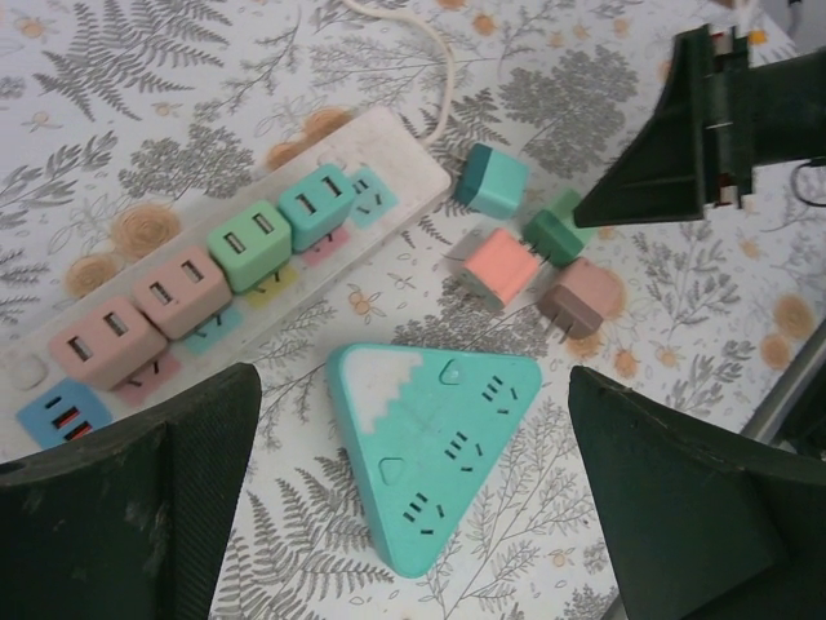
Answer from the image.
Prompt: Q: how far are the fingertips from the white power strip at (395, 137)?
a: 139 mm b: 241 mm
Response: b: 241 mm

